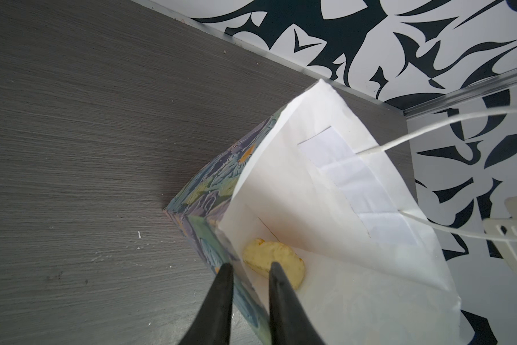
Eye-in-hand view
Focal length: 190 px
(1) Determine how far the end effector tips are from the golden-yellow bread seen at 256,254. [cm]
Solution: 17.8
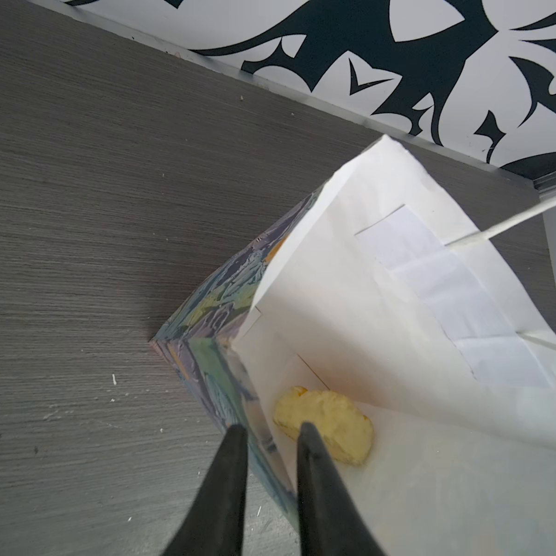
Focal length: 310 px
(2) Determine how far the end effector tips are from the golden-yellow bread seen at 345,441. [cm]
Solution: 19.2
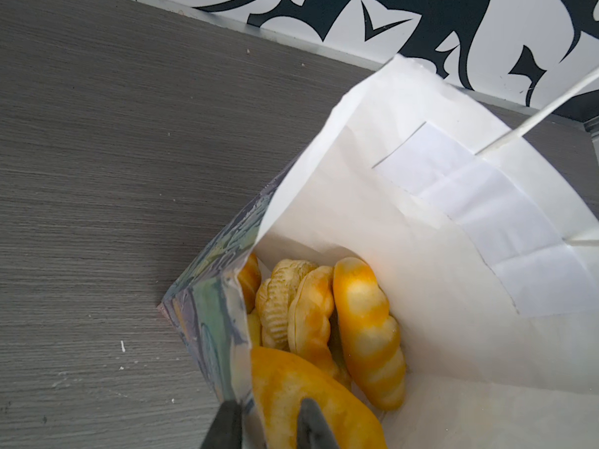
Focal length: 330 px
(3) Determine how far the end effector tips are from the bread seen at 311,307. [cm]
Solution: 14.8
